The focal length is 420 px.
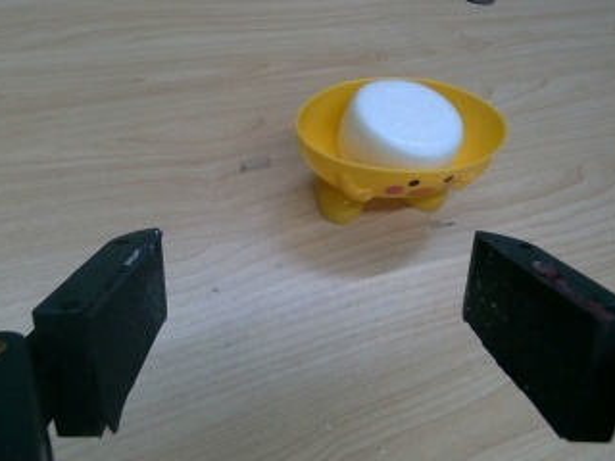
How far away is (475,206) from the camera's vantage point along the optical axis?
0.943 ft

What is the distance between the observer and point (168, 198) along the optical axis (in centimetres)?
24.2

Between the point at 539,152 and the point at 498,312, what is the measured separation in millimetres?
290

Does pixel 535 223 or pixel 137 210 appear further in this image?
pixel 535 223

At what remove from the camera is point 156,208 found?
0.775ft

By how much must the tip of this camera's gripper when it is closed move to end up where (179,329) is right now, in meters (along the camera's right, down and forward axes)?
(-0.064, 0.041, 0.087)

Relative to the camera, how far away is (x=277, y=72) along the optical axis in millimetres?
329

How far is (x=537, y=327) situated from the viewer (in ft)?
0.26

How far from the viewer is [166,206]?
0.782 feet

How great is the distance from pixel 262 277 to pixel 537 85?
12.66 inches

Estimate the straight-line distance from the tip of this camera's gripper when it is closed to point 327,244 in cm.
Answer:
13.3

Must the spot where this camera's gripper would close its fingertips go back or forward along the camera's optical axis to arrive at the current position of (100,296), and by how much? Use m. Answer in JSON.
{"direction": "back", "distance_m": 0.047}

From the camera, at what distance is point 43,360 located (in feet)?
0.21

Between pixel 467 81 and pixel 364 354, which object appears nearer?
pixel 364 354

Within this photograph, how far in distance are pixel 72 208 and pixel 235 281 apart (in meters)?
0.10

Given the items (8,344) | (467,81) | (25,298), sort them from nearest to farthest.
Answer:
(8,344) → (25,298) → (467,81)

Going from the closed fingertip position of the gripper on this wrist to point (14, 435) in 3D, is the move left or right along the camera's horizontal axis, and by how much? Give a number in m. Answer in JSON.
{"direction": "left", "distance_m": 0.035}

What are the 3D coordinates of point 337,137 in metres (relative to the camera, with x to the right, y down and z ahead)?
(0.017, -0.055, 0.247)

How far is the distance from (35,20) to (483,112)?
1.100 feet

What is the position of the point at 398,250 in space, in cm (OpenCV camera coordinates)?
(5.4, 1.2, 25.5)

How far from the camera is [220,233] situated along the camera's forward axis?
0.774 ft

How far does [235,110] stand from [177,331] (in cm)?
16.6

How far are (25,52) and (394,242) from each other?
29.3 centimetres

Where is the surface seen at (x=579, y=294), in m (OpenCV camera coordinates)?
(0.045, 0.011, 0.073)

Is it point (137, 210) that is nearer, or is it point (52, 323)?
point (52, 323)

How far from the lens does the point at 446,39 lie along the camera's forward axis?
40.6 cm

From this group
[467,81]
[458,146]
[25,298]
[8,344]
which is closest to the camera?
[8,344]
